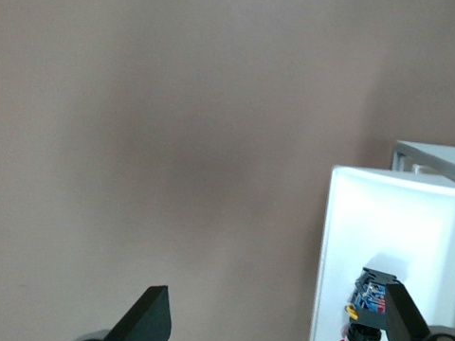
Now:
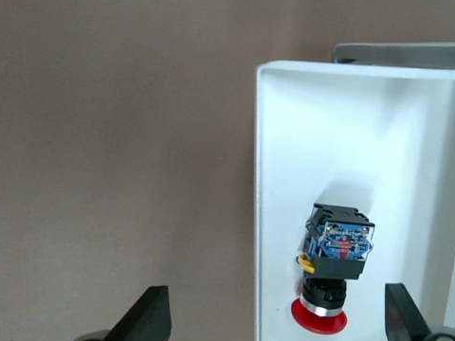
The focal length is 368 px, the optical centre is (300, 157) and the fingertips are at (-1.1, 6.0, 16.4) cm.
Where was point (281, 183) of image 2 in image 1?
[340, 249]
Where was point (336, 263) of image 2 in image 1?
[374, 315]
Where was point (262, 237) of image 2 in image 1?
[322, 285]
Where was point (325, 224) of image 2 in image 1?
[369, 284]
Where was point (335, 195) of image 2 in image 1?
[380, 263]
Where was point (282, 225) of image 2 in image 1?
[338, 280]
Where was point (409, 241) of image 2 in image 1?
[438, 309]
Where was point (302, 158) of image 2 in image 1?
[358, 233]
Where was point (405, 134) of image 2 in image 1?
[439, 224]
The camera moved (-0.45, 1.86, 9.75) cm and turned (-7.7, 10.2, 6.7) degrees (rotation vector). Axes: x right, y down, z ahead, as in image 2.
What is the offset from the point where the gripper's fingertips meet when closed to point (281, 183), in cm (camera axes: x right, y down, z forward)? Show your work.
Same point in image 1: (340, 249)
Lens distortion: small
Corrected for the turn = (340, 249) rotated by (7.7, -10.2, -6.7) degrees = (281, 196)
Disparity in y = 196 - 183 = 13 px
Pixels from centre = 196 - 157 = 39 px
Depth = (focal length * move down - pixels from centre * move ahead) / disparity = (368 * 1.86 - 39 * 9.75) / 13 = (684.48 - 380.25) / 13 = 304.23 / 13 = 23.4 cm
Right of the camera = (x - centre x) * depth / focal length = (281 - 300) * 23.4 / 368 = -1.2 cm
Down from the camera = (y - centre y) * depth / focal length = (183 - 157) * 23.4 / 368 = 1.7 cm
Offset = (right, down, depth) - fingertips = (-1.2, 1.7, 23.4) - (-1.1, 6.0, 16.4) = (-0.1, -4.3, 7.0) cm
Would closing now pinch that exact spot? no
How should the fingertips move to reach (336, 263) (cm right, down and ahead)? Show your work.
Same point in image 1: (374, 315)
Lens distortion: small
Corrected for the turn = (374, 315) rotated by (7.7, -10.2, -6.7) degrees = (320, 251)
Disparity in x = 320 - 336 = -16 px
Pixels from centre = 320 - 300 = 20 px
Depth = (focal length * move right - pixels from centre * move ahead) / disparity = (368 * (-0.45) - 20 * 9.75) / (-16) = (-165.6 - 195) / (-16) = -360.6 / (-16) = 22.5 cm
Right of the camera = (x - centre x) * depth / focal length = (336 - 300) * 22.5 / 368 = 2.2 cm
Down from the camera = (y - centre y) * depth / focal length = (263 - 157) * 22.5 / 368 = 6.5 cm
Offset = (right, down, depth) - fingertips = (2.2, 6.5, 22.5) - (-1.1, 6.0, 16.4) = (3.3, 0.5, 6.1) cm
Would closing now pinch that exact spot? no
